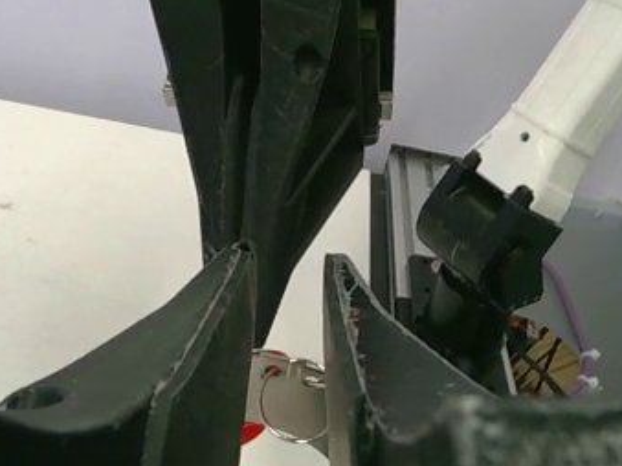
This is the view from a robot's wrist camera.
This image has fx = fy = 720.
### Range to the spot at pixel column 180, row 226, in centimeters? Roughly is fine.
Around 64 cm.

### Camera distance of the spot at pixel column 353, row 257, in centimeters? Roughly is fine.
Around 65 cm.

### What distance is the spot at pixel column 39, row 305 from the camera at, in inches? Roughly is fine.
Around 21 in.

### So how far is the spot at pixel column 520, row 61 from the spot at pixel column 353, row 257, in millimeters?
Around 293 mm.

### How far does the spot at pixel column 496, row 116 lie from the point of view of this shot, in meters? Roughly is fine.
Around 0.79 m.

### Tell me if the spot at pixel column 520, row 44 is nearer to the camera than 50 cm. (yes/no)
No.

